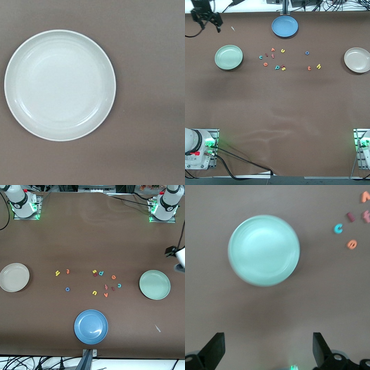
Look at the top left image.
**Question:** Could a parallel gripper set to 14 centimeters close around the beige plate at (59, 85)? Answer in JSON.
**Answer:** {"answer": false}

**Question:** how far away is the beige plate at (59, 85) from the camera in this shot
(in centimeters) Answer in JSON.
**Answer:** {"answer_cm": 50.3}

